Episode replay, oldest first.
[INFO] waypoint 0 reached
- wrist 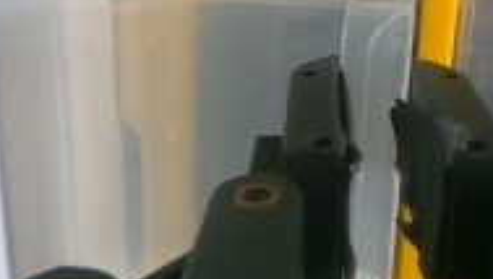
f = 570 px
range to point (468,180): 73 mm
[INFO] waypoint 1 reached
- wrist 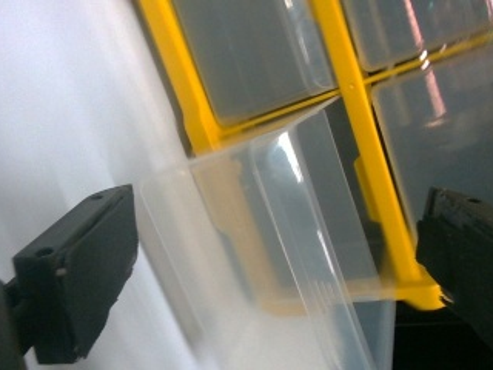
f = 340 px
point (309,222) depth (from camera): 116 mm
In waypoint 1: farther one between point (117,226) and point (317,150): point (317,150)
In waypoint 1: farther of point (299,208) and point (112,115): point (112,115)
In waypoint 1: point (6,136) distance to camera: 132 mm
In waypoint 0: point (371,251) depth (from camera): 100 mm
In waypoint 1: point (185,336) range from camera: 189 mm
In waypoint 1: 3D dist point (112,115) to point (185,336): 130 mm
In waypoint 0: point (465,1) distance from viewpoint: 184 mm
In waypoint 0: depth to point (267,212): 69 mm
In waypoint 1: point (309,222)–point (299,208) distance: 6 mm
